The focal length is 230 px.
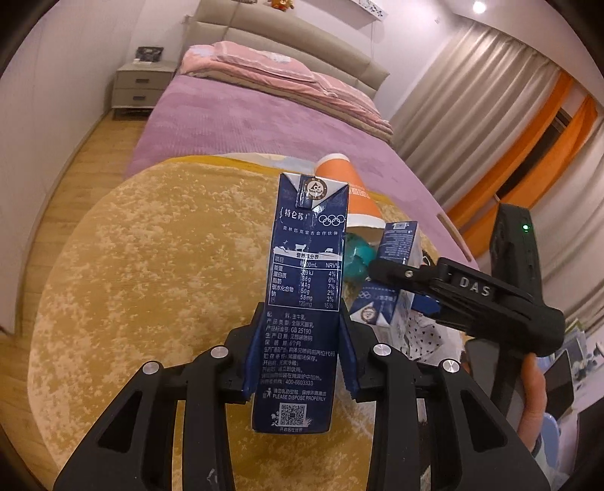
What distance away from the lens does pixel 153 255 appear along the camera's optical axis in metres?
0.156

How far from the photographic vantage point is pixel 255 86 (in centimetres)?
110.5

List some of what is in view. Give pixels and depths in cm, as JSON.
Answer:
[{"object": "yellow rug", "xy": [151, 264], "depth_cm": 15.1}, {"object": "nightstand", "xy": [142, 87], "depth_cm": 108.0}, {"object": "purple bed", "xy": [234, 121], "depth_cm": 74.2}, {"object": "dark blue milk carton", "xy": [306, 287], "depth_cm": 10.0}]

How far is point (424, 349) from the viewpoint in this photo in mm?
207

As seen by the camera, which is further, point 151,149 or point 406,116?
point 406,116

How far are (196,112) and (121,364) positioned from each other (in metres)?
0.856

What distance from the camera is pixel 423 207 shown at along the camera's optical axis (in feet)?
3.746

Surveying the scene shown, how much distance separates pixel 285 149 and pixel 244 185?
60.1 cm

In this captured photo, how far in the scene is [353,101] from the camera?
4.812 feet

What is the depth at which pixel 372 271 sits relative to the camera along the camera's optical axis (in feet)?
0.584

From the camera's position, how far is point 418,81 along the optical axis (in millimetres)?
1949

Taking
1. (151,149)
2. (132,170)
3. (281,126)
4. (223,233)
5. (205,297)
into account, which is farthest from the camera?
(281,126)

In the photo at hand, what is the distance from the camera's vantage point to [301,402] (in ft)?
0.290

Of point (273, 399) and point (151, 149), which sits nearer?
point (273, 399)

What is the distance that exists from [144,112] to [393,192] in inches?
73.41

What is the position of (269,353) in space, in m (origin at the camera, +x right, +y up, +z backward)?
(-0.014, -0.044, -0.093)

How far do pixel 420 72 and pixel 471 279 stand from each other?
3.025 m

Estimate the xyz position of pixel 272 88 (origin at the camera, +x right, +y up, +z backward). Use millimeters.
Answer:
(-178, 981, -1155)
